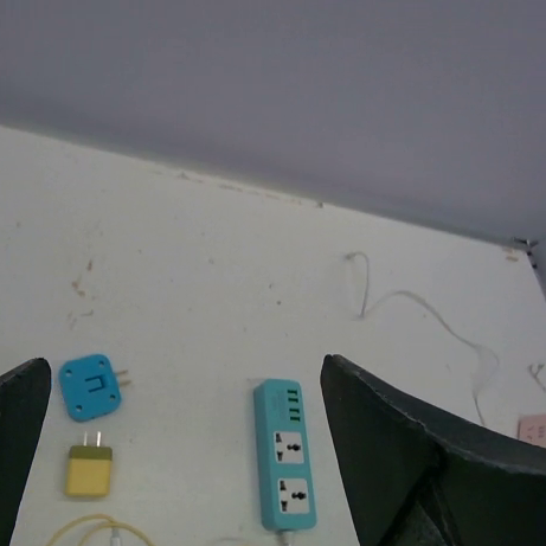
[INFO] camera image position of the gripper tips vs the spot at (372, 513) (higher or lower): higher
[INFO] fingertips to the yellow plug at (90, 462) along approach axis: 3 in
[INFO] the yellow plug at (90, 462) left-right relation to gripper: left
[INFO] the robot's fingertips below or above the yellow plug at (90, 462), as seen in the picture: above
